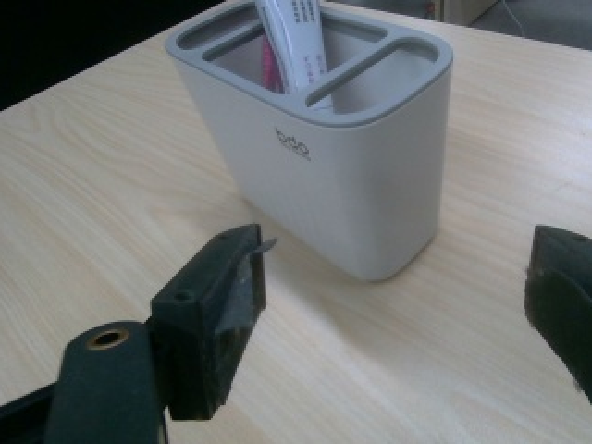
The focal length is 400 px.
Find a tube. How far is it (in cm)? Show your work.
Pixel: (291, 41)
Edges: (273, 47), (321, 31)
Size in pixels = sqrt((321 - 273)^2 + (47 - 31)^2) = 51 px
True size: about 2.6 cm
Distance = focal length * true size / size in pixels = 400 * 2.6 / 51 = 20.4 cm
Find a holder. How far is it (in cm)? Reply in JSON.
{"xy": [328, 139], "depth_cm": 15.3}
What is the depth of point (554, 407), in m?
0.180
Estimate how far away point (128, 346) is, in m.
0.062
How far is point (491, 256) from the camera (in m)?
0.237
